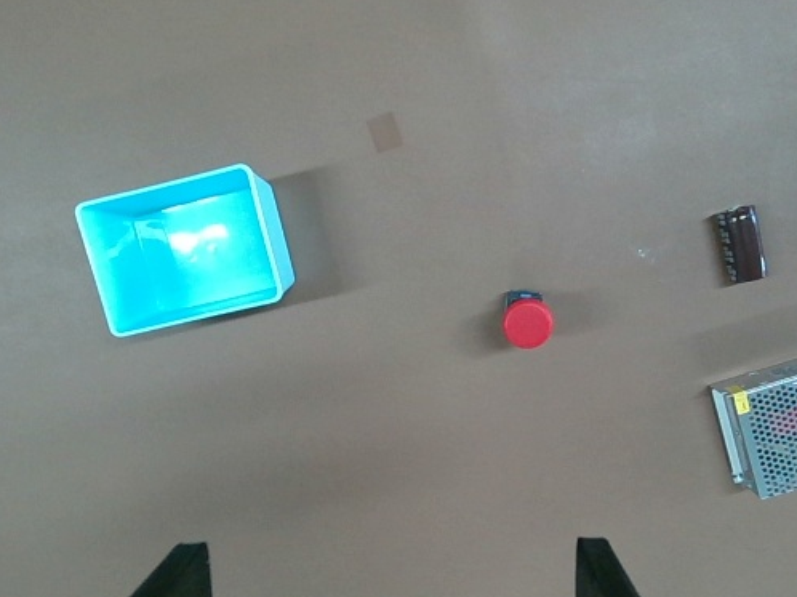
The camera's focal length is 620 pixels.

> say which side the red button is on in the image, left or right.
right
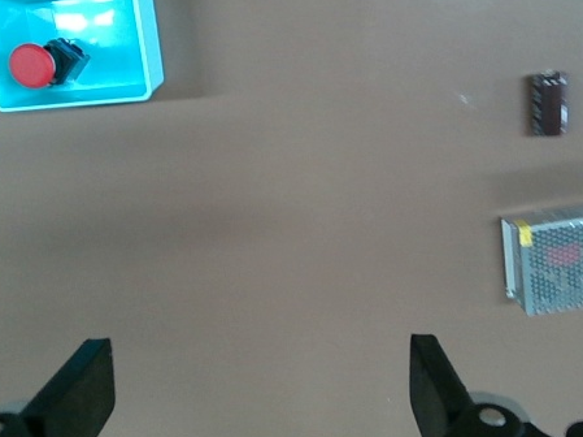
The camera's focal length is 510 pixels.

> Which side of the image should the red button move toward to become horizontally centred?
right
